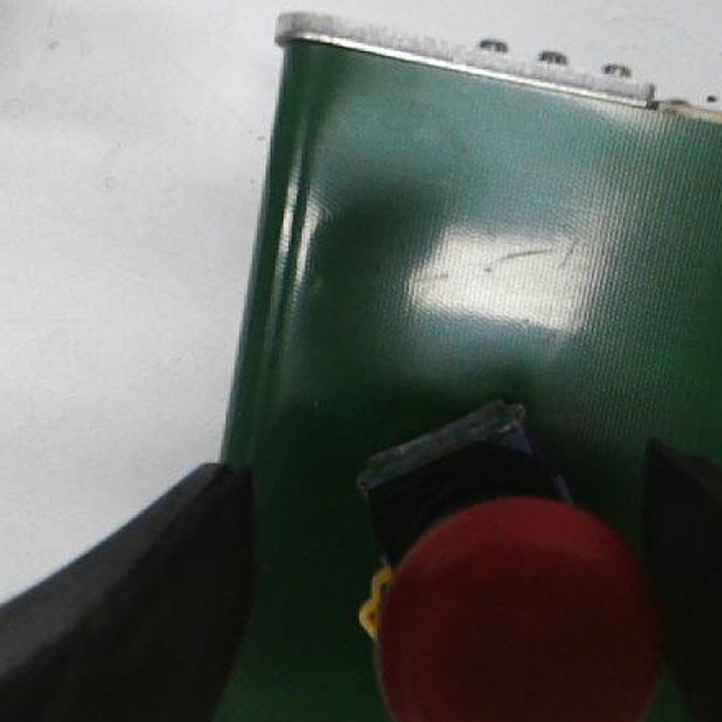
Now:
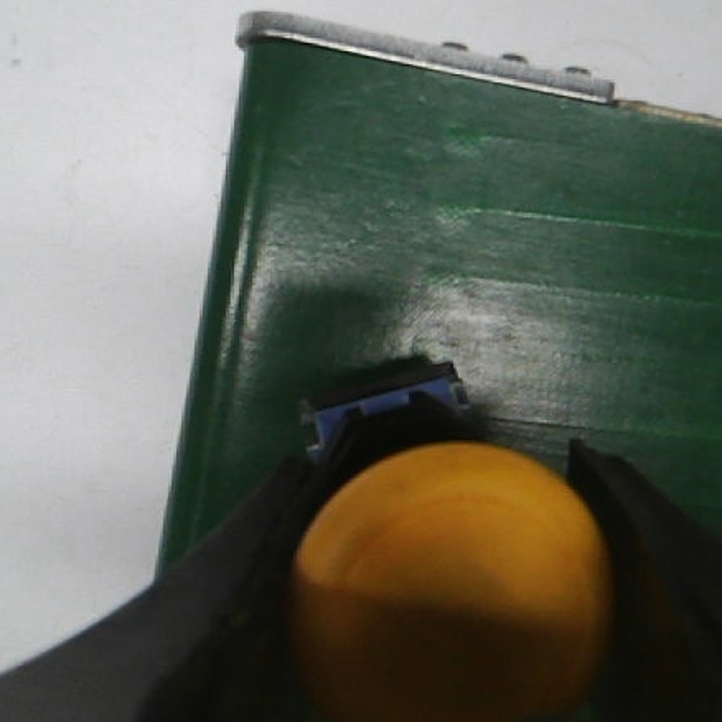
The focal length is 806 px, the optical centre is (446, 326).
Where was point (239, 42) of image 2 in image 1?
[278, 41]
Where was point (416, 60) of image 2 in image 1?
[455, 63]
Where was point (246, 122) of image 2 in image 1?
[287, 125]
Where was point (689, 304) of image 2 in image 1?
out of view
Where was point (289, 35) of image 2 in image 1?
[328, 39]
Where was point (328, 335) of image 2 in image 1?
[369, 337]
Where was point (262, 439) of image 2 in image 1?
[306, 437]
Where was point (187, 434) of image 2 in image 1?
[233, 430]
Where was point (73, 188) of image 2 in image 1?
[112, 173]
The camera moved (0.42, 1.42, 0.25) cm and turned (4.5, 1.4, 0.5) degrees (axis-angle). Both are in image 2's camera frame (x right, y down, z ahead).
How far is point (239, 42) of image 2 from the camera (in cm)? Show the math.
In image 1: (278, 41)
Lens distortion: small
Without the rotation = (278, 41) rotated by (-4.5, -1.4, -0.5) degrees = (259, 111)
Shift in y = 111 - 42 = 69 px
Pixels from centre = 111 - 326 = -215 px
Depth = (focal length * move down - pixels from centre * move ahead) / shift = (806 * 1.42 - (-215) * 0.25) / 69 = (1144.52 - (-53.75)) / 69 = 1198.27 / 69 = 17.4 cm
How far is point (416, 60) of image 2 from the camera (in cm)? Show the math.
In image 1: (455, 63)
Lens distortion: small
Without the rotation = (455, 63) rotated by (-4.5, -1.4, -0.5) degrees = (433, 131)
Shift in y = 131 - 60 = 71 px
Pixels from centre = 131 - 326 = -195 px
Depth = (focal length * move down - pixels from centre * move ahead) / shift = (806 * 1.42 - (-195) * 0.25) / 71 = (1144.52 - (-48.75)) / 71 = 1193.27 / 71 = 16.8 cm
